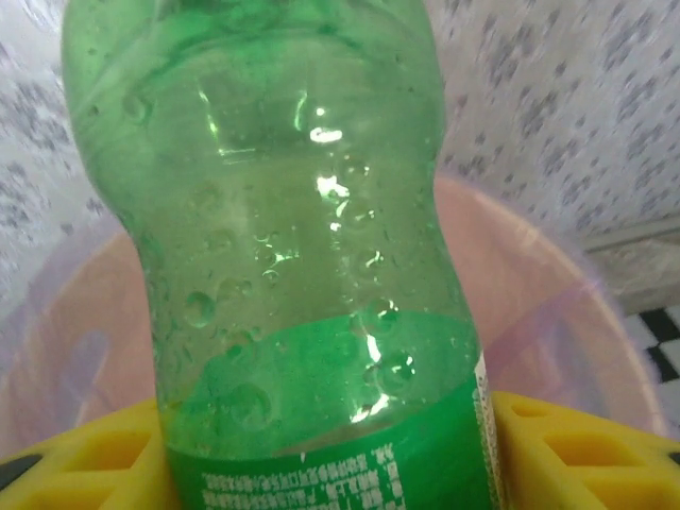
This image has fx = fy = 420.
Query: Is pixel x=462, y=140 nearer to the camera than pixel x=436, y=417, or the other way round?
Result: Pixel x=436, y=417.
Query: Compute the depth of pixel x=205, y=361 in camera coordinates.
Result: 6.0 centimeters.
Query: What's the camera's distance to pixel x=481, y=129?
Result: 39.3 centimeters.
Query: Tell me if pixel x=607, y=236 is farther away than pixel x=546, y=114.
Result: Yes.
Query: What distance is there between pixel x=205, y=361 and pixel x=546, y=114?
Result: 43.1 centimeters.
